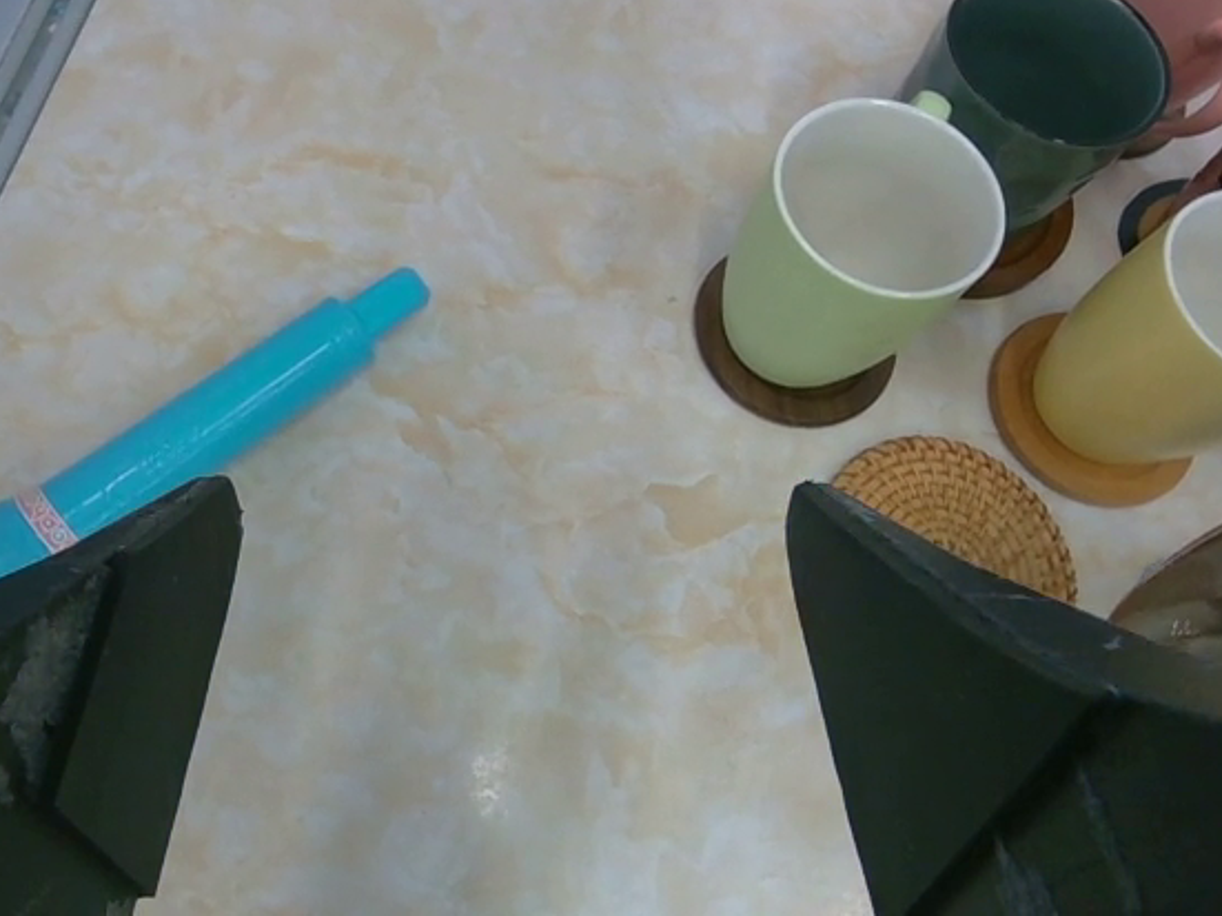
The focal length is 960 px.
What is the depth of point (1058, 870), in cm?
7.5
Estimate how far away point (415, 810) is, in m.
0.339
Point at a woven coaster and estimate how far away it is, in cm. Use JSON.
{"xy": [930, 482], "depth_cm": 39.6}
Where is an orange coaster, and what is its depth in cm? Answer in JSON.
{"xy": [1107, 484], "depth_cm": 39.9}
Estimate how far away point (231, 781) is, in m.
0.339
